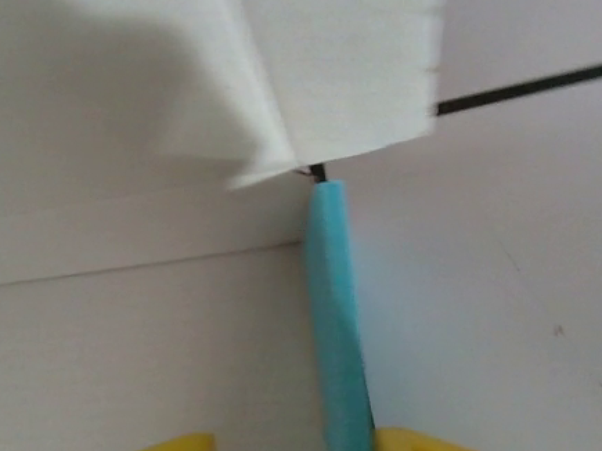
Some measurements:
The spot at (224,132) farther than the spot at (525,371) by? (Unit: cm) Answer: 3.0
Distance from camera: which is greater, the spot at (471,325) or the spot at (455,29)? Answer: spot at (455,29)
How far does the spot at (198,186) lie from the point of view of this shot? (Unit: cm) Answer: 14.5
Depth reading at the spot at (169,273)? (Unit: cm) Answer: 13.8
